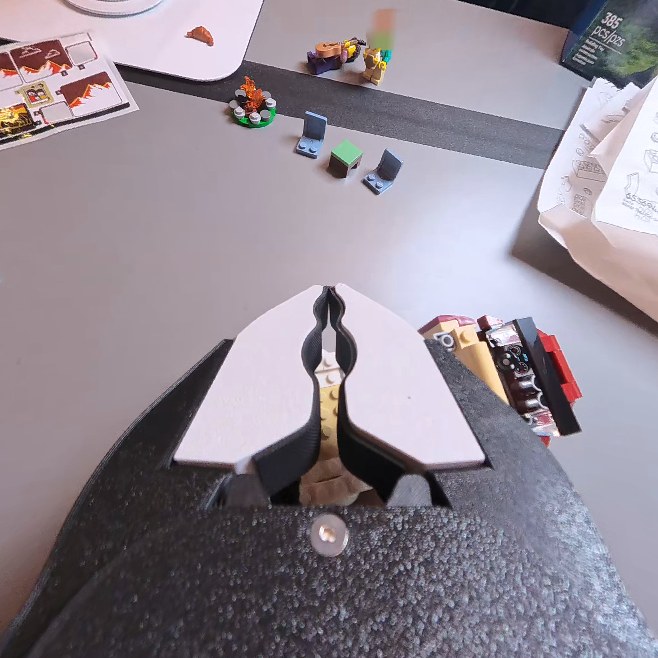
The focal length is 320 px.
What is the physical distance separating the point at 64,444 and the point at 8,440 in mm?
25

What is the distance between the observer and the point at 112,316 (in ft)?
0.584

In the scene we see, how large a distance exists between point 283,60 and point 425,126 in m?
0.127

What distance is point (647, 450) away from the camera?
19.3cm

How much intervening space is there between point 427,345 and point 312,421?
0.137 feet

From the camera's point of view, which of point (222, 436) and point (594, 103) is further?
point (594, 103)

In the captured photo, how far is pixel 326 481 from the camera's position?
0.148 metres

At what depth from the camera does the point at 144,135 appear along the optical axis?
0.212m

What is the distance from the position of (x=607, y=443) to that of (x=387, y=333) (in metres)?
0.183

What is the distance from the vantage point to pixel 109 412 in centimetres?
16.6

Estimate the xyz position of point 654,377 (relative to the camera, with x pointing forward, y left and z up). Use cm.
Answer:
(20.6, -20.6, -3.0)

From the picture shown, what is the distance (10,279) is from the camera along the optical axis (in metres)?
0.177

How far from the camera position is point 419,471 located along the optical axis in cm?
6.4

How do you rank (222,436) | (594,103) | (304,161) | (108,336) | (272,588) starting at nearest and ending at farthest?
(272,588) < (222,436) < (108,336) < (304,161) < (594,103)

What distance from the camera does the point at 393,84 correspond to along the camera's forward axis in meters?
0.253

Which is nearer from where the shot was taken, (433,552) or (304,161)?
(433,552)

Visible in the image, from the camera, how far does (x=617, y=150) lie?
204 mm

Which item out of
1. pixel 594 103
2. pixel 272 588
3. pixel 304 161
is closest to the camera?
pixel 272 588

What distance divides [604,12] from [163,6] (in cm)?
35.5

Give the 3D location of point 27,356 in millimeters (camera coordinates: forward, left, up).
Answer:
(168, 156, -14)

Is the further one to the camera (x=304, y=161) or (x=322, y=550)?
(x=304, y=161)

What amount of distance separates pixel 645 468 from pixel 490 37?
14.42 inches

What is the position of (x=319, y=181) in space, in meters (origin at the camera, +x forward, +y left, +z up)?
(0.218, 0.006, 0.104)
